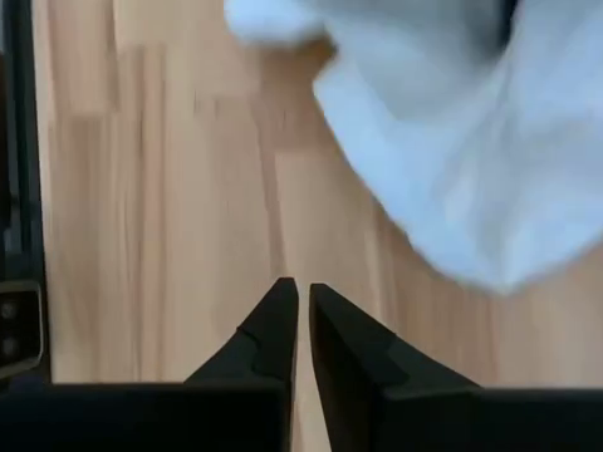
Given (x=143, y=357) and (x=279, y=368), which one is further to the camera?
(x=143, y=357)

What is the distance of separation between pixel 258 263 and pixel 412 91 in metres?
0.113

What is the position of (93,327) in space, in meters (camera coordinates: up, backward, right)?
(-0.058, -0.220, -0.118)

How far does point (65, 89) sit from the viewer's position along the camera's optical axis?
23.1 cm

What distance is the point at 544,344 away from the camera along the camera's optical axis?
0.212 meters

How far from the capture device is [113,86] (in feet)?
0.754

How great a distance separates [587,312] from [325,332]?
0.611ft

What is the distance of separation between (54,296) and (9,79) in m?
0.136

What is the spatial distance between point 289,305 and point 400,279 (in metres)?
0.140

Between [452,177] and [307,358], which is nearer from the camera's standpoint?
[452,177]

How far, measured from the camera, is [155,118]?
22.7cm

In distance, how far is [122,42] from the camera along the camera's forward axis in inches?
9.11

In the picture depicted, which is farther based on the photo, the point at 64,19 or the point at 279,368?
the point at 64,19

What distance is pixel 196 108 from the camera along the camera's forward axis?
0.744ft

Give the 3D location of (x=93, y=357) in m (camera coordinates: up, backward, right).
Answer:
(-0.074, -0.218, -0.118)

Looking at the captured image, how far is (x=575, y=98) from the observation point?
0.532 feet

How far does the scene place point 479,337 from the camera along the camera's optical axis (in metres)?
0.213

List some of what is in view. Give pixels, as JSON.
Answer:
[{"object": "cloth", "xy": [490, 151]}]
